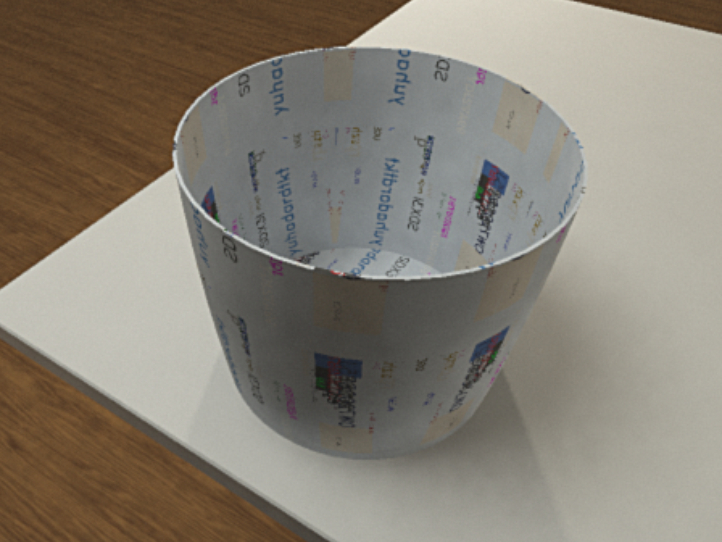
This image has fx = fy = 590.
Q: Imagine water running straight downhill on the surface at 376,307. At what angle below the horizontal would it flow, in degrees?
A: roughly 90 degrees
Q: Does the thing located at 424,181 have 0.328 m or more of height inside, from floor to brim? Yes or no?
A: no
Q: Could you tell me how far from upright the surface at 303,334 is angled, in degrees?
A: roughly 2 degrees
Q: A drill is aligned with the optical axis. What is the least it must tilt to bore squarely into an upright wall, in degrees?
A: roughly 44 degrees
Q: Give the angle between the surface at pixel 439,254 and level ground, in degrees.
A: roughly 84 degrees
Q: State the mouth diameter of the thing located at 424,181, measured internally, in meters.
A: roughly 0.233 m
